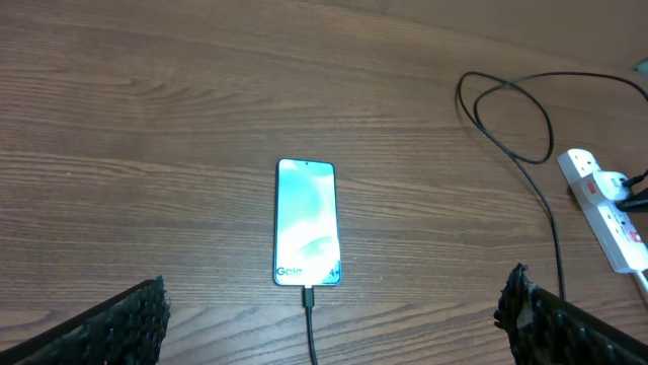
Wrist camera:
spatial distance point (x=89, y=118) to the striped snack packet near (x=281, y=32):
striped snack packet not visible
socket position in the image:
(x=608, y=219)
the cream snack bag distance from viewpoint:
no cream snack bag in this image
point (x=153, y=347) or the phone farther away:
the phone
camera-to-point (x=331, y=163) distance:
43.8 centimetres
